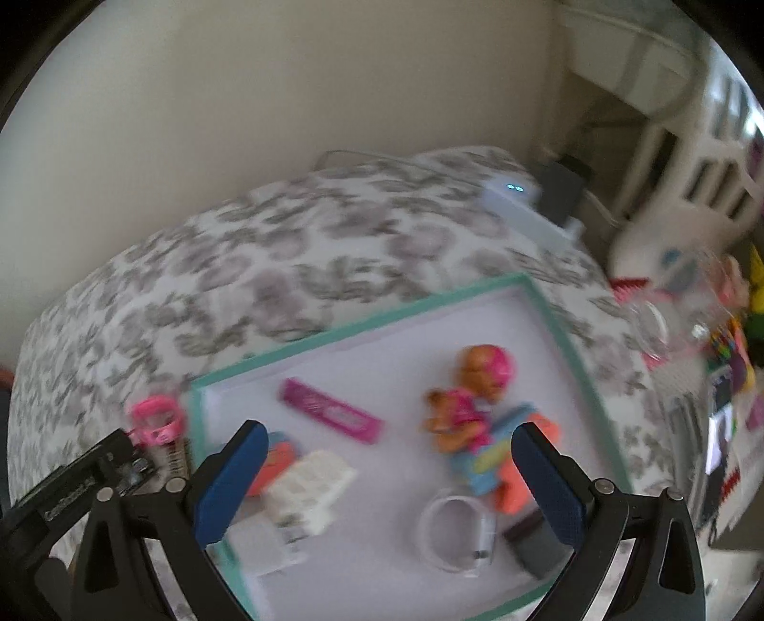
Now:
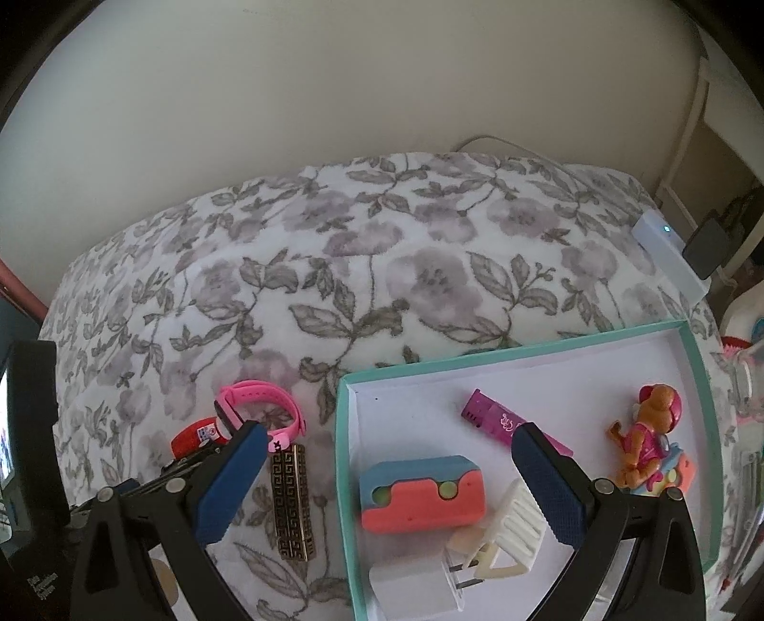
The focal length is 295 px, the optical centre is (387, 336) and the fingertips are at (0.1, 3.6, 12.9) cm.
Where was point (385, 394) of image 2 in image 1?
[231, 392]
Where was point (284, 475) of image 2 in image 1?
[176, 462]
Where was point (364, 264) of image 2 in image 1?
[220, 294]
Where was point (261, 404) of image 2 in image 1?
[162, 414]
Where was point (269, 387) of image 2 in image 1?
[162, 399]
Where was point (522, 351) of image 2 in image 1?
[316, 340]
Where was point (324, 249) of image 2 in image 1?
[196, 287]
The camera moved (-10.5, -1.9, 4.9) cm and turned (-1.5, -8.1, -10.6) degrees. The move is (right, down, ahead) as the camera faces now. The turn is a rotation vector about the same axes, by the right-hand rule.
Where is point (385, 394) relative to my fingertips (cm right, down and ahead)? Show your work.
Match in image 1: (231, 392)
Lens distortion: too large to triangulate
Depth by eye ≈ 19.3 cm
Right of the camera = (x − centre x) × depth / focal length = (385 − 387) × 19.3 / 295 = -0.1 cm
Down from the camera = (y − centre y) × depth / focal length = (394 − 336) × 19.3 / 295 = 3.8 cm
Offset = (right, down, depth) − fingertips = (-0.1, 3.8, 19.3) − (0.1, 3.6, 12.9) = (-0.2, 0.2, 6.4) cm
Between the fingers? no
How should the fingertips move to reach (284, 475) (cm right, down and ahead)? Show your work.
Match in image 1: (176, 462)
Lens distortion: too large to triangulate
Depth by eye ≈ 16.5 cm
Right of the camera ≈ -6.6 cm
Down from the camera ≈ 8.8 cm
Offset = (right, down, depth) − fingertips = (-6.6, 8.8, 16.5) − (0.1, 3.6, 12.9) = (-6.7, 5.2, 3.6) cm
Between the fingers? no
